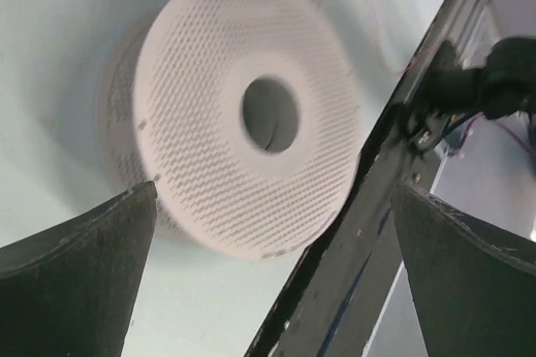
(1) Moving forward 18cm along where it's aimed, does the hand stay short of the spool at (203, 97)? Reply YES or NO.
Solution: NO
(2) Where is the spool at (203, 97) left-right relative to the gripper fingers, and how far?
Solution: Roughly 4cm left for the spool at (203, 97).
